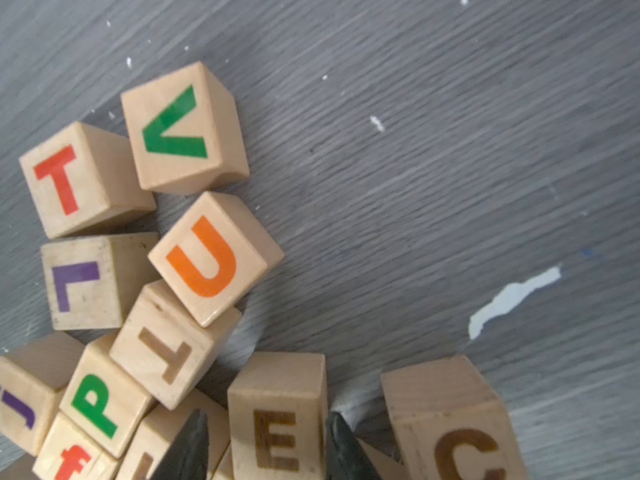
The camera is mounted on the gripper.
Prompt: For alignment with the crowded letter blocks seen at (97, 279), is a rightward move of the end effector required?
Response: No

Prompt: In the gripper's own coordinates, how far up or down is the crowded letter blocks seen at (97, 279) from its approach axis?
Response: You'd move 1.2 inches up.

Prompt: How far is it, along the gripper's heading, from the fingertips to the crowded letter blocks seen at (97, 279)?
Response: 1.1 inches ahead.

